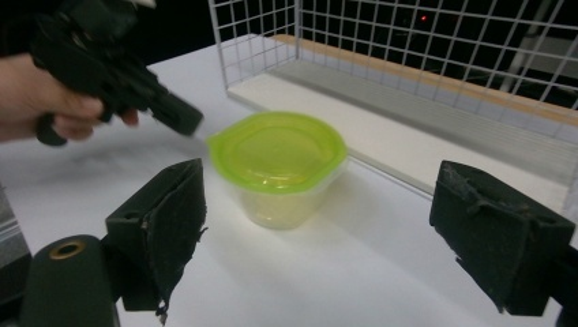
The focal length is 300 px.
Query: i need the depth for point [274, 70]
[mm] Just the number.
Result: 472
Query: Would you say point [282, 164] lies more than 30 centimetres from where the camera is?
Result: no
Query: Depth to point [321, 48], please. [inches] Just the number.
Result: 23
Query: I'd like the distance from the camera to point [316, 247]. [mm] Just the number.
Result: 235
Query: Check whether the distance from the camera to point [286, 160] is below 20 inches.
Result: yes
